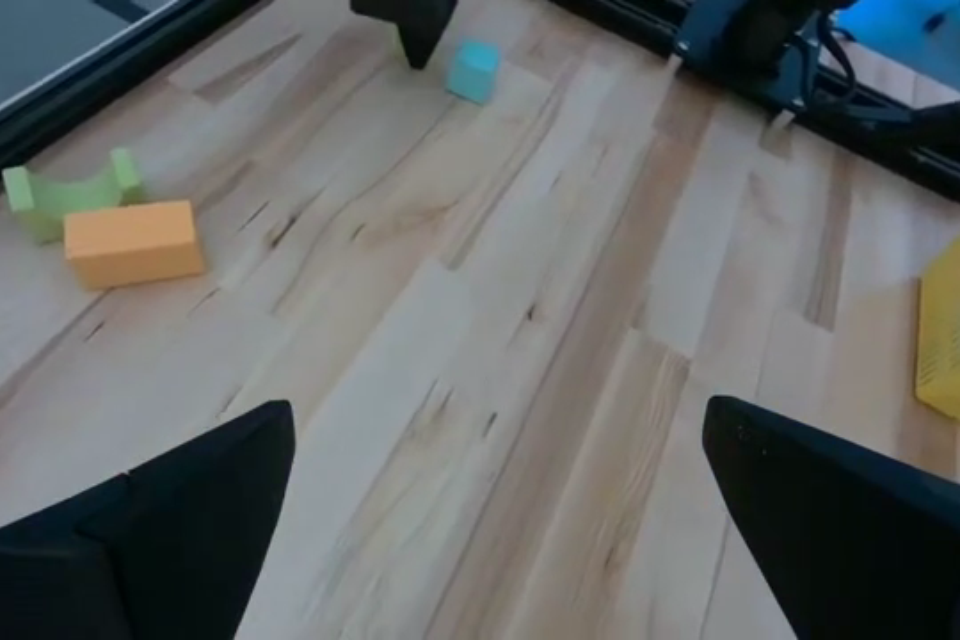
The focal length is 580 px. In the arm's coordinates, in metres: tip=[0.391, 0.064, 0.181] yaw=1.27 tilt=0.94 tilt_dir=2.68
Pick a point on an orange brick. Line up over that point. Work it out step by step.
Orange brick: at (134, 240)
Spot straight below the gripper: (383, 582)
Gap right in the image ≈ -0.140 m
Gap up in the image ≈ 0.151 m
Image right, in the arm's axes = (cos(yaw), sin(yaw)) = (cos(1.27), sin(1.27)) = (0.296, 0.955)
Image up, in the arm's axes = (-sin(yaw), cos(yaw)) = (-0.955, 0.296)
Move = gap right × image right + gap up × image up = -0.140 × (0.296, 0.955) + 0.151 × (-0.955, 0.296) = (-0.186, -0.089) m
Goal = tip + move = (0.391, 0.064) + (-0.186, -0.089) = (0.205, -0.025) m
Distance to move = √((-0.186)² + (-0.089)²) = 0.206 m
Lined up already (within 0.02 m)? 0.206 ≥ 0.02, so no
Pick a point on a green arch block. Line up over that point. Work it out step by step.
Green arch block: at (68, 192)
Spot straight below the gripper: (383, 582)
Gap right in the image ≈ -0.196 m
Gap up in the image ≈ 0.200 m
Image right, in the arm's axes = (cos(yaw), sin(yaw)) = (cos(1.27), sin(1.27)) = (0.296, 0.955)
Image up, in the arm's axes = (-sin(yaw), cos(yaw)) = (-0.955, 0.296)
Move = gap right × image right + gap up × image up = -0.196 × (0.296, 0.955) + 0.200 × (-0.955, 0.296) = (-0.249, -0.128) m
Goal = tip + move = (0.391, 0.064) + (-0.249, -0.128) = (0.142, -0.064) m
Distance to move = √((-0.249)² + (-0.128)²) = 0.280 m
Lined up already (within 0.02 m)? 0.280 ≥ 0.02, so no
